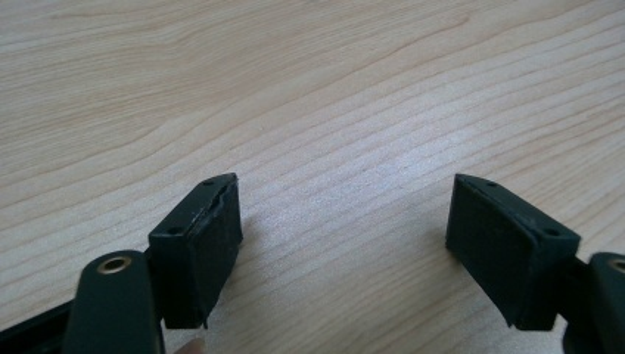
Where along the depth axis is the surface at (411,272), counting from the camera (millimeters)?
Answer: About 100 mm.
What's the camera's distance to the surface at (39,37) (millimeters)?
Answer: About 157 mm.
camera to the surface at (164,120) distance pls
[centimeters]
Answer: About 13.1 cm.
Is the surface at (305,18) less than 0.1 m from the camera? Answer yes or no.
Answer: No.
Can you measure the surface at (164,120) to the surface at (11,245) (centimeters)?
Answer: About 6.5 cm.
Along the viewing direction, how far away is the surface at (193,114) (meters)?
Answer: About 0.132 m.
